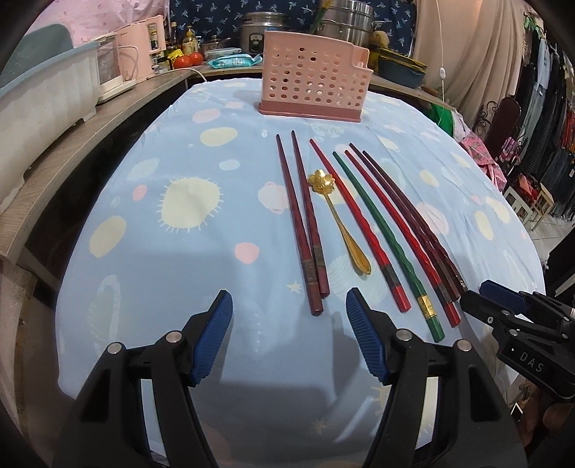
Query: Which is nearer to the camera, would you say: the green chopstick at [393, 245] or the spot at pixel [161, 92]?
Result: The nearer one is the green chopstick at [393, 245].
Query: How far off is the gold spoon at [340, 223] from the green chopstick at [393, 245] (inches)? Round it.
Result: Around 2 inches, point to point.
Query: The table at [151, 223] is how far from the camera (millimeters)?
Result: 174 millimeters, roughly.
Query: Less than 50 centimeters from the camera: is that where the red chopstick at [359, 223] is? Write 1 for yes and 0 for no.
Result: 1
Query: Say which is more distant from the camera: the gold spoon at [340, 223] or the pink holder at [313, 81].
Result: The pink holder is deeper.
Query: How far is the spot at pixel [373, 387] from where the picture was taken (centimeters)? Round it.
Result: The camera is 11 centimeters from the spot at pixel [373, 387].
